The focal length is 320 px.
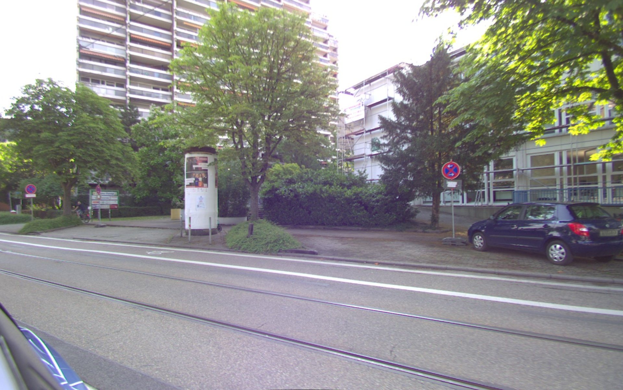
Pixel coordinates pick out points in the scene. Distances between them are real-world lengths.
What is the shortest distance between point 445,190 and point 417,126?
3.00m

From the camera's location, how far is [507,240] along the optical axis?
948cm

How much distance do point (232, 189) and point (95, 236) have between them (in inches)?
297

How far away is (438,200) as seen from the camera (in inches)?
949

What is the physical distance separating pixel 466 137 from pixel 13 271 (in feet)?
47.3

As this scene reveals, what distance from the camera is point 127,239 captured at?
46.4 feet

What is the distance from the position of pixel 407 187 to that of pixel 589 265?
9.02 m

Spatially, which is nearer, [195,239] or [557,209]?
[557,209]

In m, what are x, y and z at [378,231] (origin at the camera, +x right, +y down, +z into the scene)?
(3.22, 1.64, 14.43)

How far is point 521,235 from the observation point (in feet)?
29.3

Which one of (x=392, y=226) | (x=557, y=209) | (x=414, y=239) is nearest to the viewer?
(x=557, y=209)

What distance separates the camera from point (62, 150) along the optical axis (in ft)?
78.5

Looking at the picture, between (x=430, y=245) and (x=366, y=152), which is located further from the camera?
(x=366, y=152)

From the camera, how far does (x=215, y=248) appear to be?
11.2 metres

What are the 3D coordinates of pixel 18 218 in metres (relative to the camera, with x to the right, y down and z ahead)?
(-25.58, 2.14, 28.69)

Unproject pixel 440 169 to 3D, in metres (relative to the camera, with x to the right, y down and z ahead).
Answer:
(5.62, -0.98, 13.62)

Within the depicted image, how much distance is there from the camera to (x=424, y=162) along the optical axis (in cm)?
1441

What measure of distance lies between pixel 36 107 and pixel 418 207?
24915 millimetres

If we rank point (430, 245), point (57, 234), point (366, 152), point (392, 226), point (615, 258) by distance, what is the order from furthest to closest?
point (366, 152) > point (57, 234) > point (392, 226) > point (430, 245) > point (615, 258)

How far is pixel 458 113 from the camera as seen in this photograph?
43.4 feet

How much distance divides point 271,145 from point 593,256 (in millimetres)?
10956

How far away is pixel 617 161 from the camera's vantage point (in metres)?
15.8

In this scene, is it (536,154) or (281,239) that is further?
(536,154)
